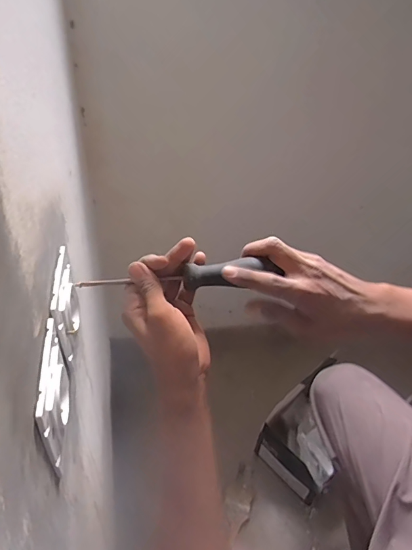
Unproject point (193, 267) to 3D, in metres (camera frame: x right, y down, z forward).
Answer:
(-0.012, -0.007, 0.392)

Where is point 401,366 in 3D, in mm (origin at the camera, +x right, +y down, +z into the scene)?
(576, 269, 1195)

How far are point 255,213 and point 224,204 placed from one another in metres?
0.082

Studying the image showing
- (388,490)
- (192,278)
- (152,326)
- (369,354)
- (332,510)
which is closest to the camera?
(152,326)

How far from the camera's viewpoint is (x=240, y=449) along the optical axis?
1161mm

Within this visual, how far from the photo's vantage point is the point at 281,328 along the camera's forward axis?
1209 millimetres

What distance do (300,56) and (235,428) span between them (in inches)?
37.99

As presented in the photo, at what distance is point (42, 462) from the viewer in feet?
0.810

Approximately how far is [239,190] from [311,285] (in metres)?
0.644

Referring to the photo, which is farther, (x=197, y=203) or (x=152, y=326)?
(x=197, y=203)

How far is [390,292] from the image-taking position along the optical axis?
0.413 m

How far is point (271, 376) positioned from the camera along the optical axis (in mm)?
1212

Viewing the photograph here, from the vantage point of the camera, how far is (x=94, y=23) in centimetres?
59.3

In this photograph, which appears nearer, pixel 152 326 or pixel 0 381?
pixel 0 381

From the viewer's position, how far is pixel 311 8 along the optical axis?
64.2 cm

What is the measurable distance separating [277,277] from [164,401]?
152mm

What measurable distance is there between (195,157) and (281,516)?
0.814m

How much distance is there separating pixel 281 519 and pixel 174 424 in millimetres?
625

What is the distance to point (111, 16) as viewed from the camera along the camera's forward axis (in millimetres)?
603

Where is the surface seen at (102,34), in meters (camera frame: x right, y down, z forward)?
(-0.162, -0.374, 0.615)

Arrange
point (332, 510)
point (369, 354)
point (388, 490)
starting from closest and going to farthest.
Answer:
1. point (388, 490)
2. point (332, 510)
3. point (369, 354)

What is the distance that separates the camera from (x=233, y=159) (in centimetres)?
94.3

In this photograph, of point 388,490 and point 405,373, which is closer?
point 388,490
